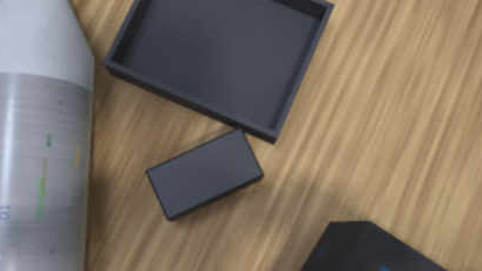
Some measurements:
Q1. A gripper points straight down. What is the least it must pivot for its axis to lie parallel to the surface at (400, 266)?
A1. 90°.

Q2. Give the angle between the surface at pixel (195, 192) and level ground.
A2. 0°.

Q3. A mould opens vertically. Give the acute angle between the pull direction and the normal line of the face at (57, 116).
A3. 47°.

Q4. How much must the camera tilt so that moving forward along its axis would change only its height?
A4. 10°.

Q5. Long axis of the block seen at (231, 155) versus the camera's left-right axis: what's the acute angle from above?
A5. 25°.

